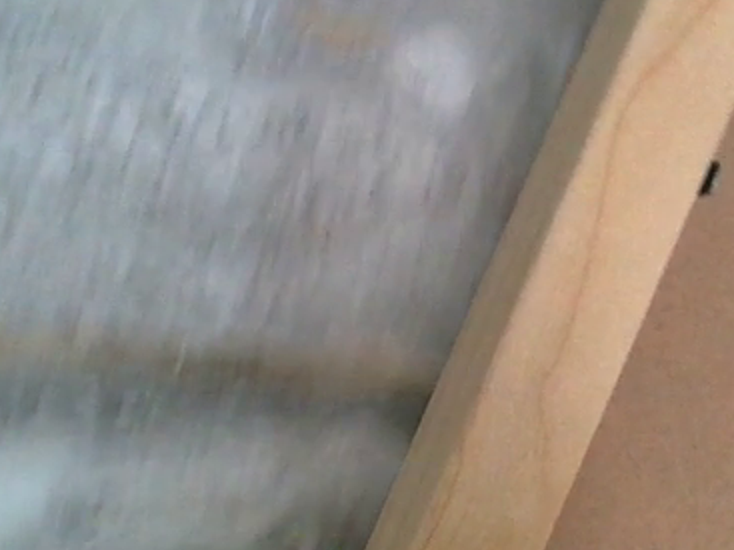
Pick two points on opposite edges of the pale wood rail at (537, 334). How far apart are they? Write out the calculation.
Physical size ≈ 1.8 cm
Endpoints: (475, 307), (620, 370)
Size in the image = √((620 − 475)² + (370 − 307)²) = 158 px
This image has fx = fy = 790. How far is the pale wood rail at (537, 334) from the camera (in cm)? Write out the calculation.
Distance = focal length × physical size / size in the image = 790 × 1.8 / 158 = 9.0 cm
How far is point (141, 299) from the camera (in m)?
0.091
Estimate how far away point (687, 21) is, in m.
0.087
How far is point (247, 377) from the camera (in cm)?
9.5
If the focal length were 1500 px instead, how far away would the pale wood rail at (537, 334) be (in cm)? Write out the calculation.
Distance = focal length × physical size / size in the image = 1500 × 1.8 / 158 = 17.1 cm
